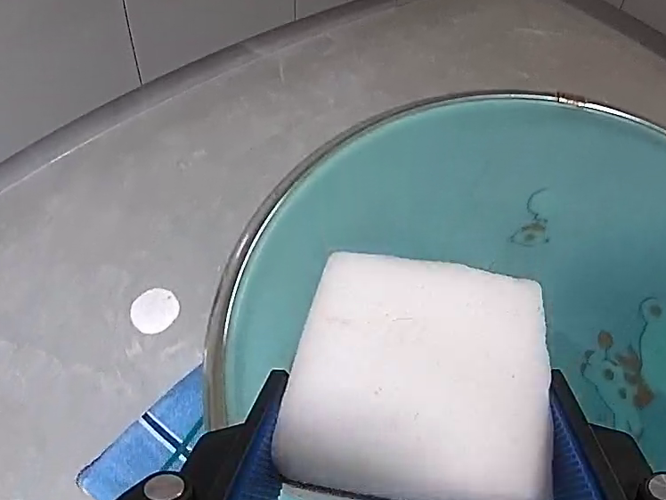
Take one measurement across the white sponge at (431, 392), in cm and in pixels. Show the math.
Real size ≈ 5.2 cm
Edges: (290, 376), (548, 406)
Size in the image = √((548 - 290)² + (406 - 376)²) = 260 px
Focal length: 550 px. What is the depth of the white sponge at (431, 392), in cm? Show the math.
Distance = focal length × real size / size in the image = 550 × 5.2 / 260 = 11.0 cm
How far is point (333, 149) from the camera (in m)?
0.180
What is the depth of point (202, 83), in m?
1.138
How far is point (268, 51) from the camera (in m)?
1.212
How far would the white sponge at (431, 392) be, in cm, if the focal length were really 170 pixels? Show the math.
Distance = focal length × real size / size in the image = 170 × 5.2 / 260 = 3.4 cm
